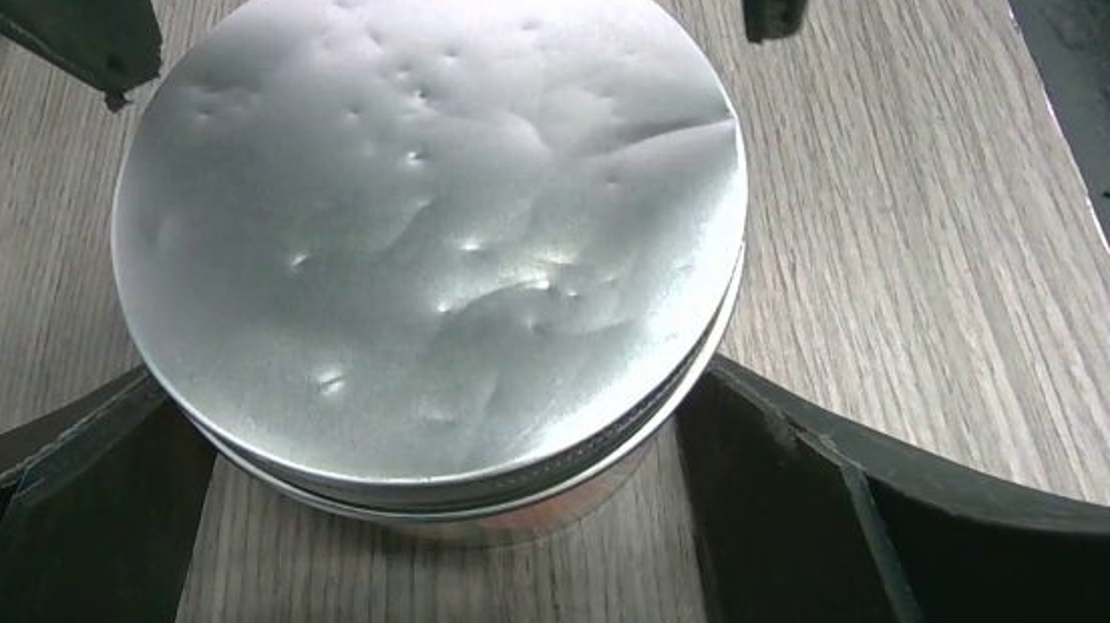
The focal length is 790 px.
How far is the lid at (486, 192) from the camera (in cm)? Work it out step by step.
True size: about 7.8 cm
Opposite edges: (136, 345), (722, 89)
Size in the image = sqrt((722 - 136)^2 + (345 - 89)^2) = 639 px
Distance = focal length * true size / size in the image = 790 * 7.8 / 639 = 9.6 cm
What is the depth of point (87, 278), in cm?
18.2
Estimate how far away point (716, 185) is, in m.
0.093
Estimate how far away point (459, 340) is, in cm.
8.8
